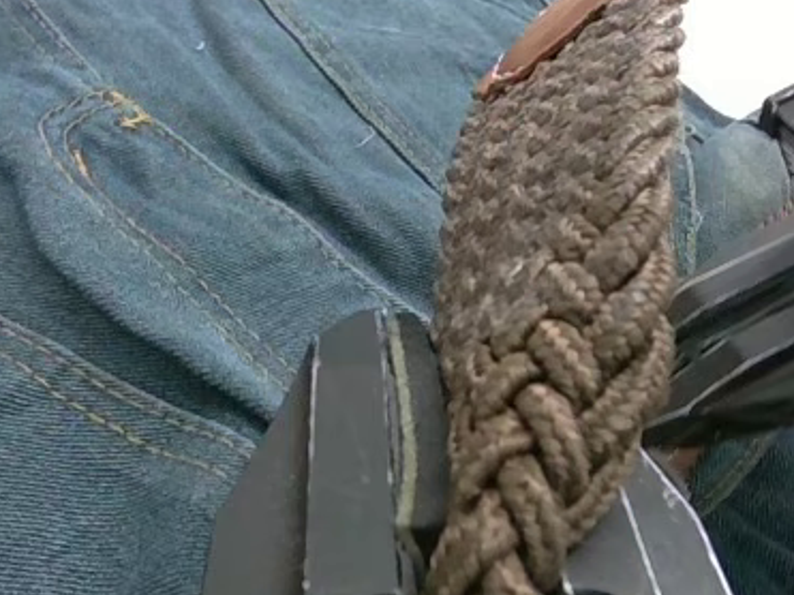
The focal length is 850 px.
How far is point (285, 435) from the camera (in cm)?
6.9
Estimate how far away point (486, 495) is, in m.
0.060
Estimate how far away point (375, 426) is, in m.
0.068
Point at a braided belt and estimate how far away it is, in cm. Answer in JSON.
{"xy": [559, 326], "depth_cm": 6.3}
